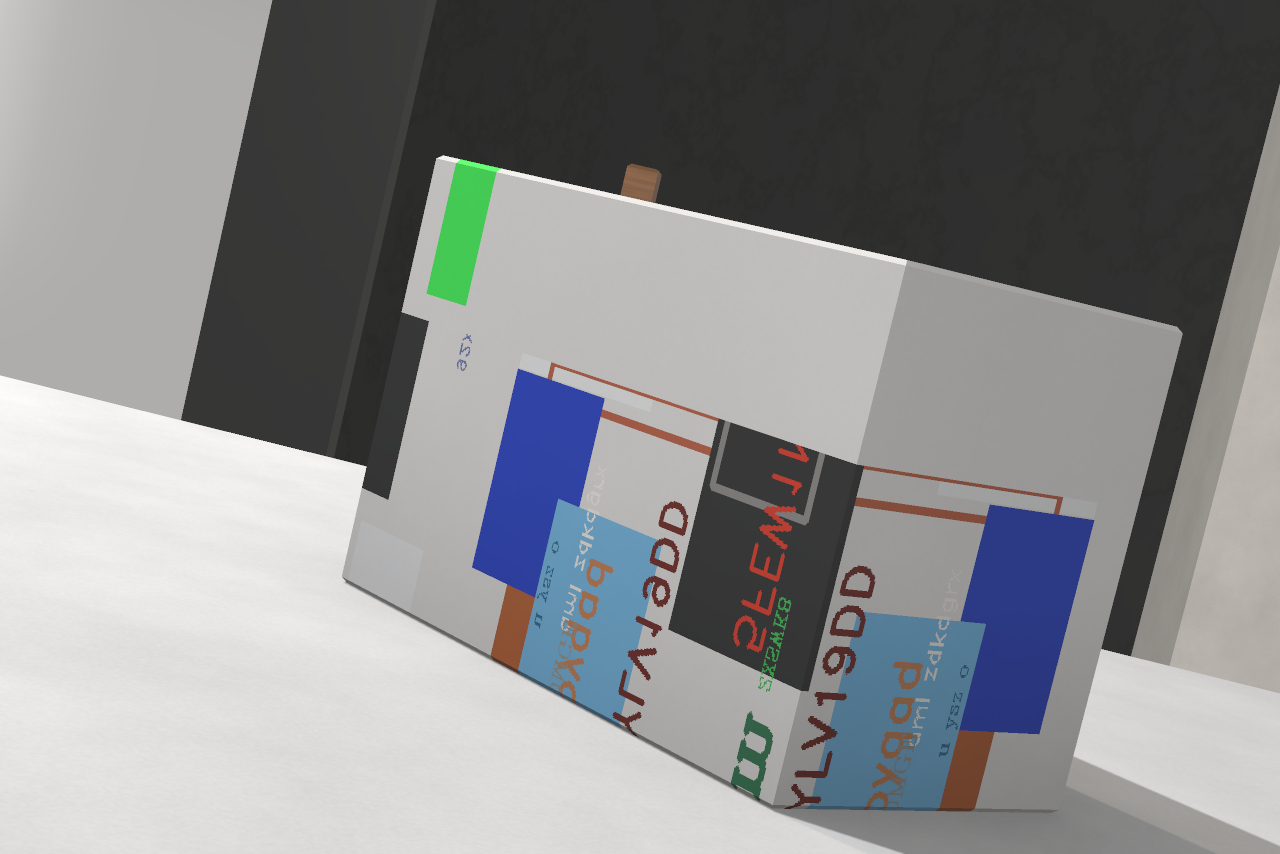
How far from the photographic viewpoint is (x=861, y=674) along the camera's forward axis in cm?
31.7

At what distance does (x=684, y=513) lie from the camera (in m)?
0.33

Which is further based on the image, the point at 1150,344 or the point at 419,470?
the point at 419,470

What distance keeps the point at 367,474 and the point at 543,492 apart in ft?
0.17

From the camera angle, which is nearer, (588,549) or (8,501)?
(588,549)

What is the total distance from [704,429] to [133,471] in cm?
18.0

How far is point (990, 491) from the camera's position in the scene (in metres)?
0.33

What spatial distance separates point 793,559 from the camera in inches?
12.36

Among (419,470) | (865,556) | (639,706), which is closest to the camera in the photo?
(865,556)

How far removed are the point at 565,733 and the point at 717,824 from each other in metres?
0.04

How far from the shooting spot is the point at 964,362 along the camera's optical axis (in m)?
0.32

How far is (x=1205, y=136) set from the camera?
3325 millimetres

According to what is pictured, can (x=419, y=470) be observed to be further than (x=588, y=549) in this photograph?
Yes

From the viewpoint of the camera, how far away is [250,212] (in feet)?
11.31

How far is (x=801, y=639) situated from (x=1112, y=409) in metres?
0.07

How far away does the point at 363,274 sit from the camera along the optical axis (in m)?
3.44

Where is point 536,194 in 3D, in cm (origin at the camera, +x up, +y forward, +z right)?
(3.9, 37.2, -1.7)

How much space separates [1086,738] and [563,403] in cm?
13.2

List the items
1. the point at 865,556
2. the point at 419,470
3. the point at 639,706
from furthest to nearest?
the point at 419,470
the point at 639,706
the point at 865,556

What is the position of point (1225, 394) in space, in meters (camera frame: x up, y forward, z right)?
(0.023, 1.580, 0.418)

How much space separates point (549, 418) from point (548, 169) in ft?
14.13

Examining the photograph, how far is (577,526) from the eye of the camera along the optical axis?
0.35 meters

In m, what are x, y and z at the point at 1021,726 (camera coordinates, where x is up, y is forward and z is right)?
(-0.046, 0.341, 0.059)
